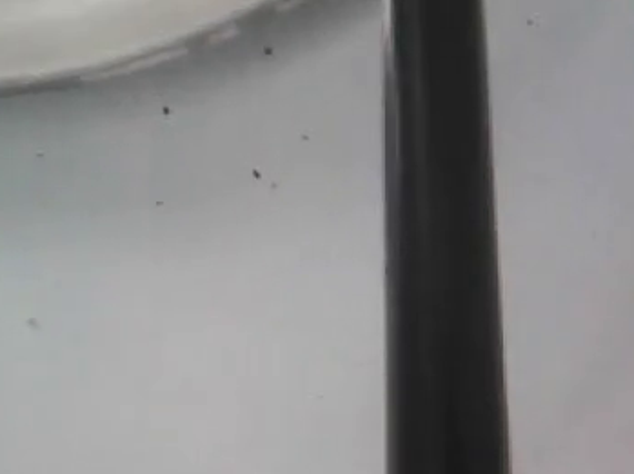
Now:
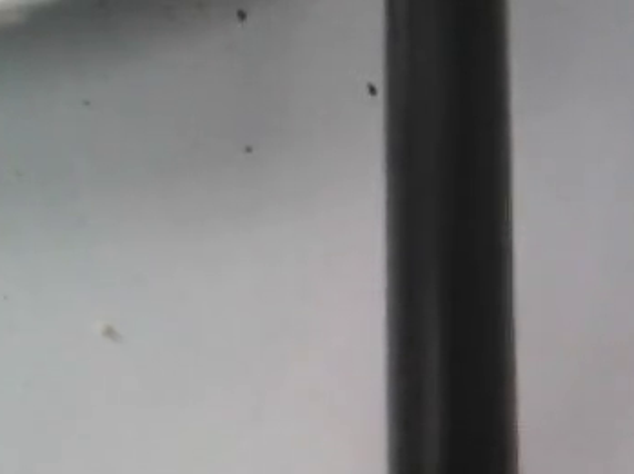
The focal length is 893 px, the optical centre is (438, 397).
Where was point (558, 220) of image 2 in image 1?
[381, 278]
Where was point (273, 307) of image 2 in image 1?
[162, 317]
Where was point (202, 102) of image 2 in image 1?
[124, 164]
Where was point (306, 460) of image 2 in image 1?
[175, 432]
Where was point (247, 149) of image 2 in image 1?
[155, 201]
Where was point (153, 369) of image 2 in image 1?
[61, 353]
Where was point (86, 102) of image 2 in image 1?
[34, 153]
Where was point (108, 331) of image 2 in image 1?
[29, 321]
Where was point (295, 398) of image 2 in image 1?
[171, 385]
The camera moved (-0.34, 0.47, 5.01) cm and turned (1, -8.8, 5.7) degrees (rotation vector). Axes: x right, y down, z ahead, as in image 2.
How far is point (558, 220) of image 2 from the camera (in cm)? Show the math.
Match in image 1: (381, 278)
Lens distortion: small
Without the rotation = (381, 278) rotated by (-1, 8.8, -5.7) degrees = (507, 293)
Parallax in y = 293 − 220 = 73 px
Pixels from centre = 293 − 397 = -104 px
Depth = (focal length × move down − pixels from centre × move ahead) / parallax = (893 × 0.47 − (-104) × 5.01) / 73 = (419.71 − (-521.04)) / 73 = 940.75 / 73 = 12.9 cm
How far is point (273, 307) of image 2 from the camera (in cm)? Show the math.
Match in image 1: (162, 317)
Lens distortion: small
Without the rotation = (162, 317) rotated by (-1, 8.8, -5.7) degrees = (301, 355)
Parallax in y = 355 − 307 = 48 px
Pixels from centre = 355 − 397 = -42 px
Depth = (focal length × move down − pixels from centre × move ahead) / parallax = (893 × 0.47 − (-42) × 5.01) / 48 = (419.71 − (-210.42)) / 48 = 630.13 / 48 = 13.1 cm
